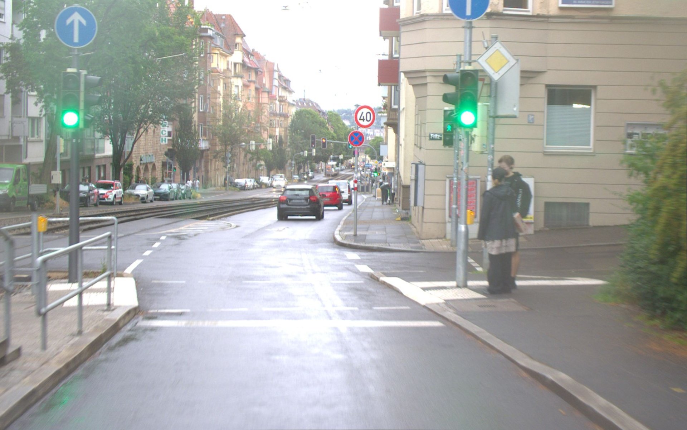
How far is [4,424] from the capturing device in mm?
7476

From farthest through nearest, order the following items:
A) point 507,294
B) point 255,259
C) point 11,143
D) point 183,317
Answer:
1. point 11,143
2. point 255,259
3. point 507,294
4. point 183,317

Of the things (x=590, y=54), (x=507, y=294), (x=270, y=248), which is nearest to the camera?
(x=507, y=294)

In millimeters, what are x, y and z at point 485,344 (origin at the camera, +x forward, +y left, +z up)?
(11759, -1379, -1274)

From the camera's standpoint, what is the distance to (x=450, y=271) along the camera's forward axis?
67.7ft

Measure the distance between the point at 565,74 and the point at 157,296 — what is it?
1563cm

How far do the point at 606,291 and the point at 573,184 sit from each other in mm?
13715

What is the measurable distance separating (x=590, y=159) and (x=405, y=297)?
13.6 m

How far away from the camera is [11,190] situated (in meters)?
56.6

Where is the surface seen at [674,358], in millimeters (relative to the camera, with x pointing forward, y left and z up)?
(10263, -2790, -1230)

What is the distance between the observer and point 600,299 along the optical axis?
15.3 metres

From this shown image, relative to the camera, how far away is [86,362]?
10.2 metres

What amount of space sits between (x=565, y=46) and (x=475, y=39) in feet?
7.16

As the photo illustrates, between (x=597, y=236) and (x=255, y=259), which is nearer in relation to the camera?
(x=255, y=259)

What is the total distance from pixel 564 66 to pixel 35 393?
2219cm

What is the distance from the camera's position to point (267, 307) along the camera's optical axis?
1497 centimetres

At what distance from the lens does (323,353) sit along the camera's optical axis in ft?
36.1

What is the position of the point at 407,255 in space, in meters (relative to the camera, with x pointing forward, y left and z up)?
(24.91, -1.34, -0.90)

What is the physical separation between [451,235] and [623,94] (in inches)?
206

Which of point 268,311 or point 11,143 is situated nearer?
point 268,311

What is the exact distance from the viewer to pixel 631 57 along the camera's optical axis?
28.8 metres

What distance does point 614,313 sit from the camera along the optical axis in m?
13.8
